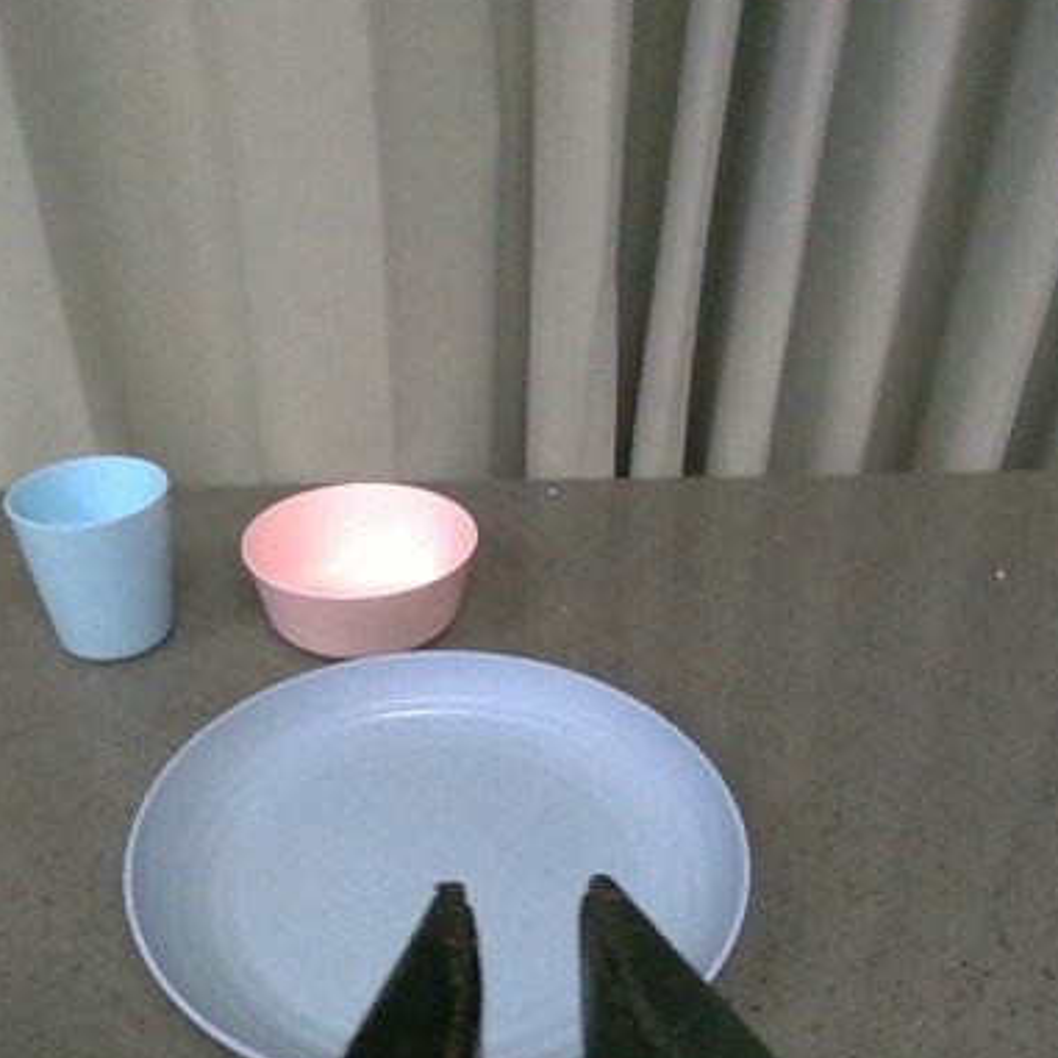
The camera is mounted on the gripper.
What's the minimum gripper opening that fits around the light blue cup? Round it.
roughly 6 centimeters
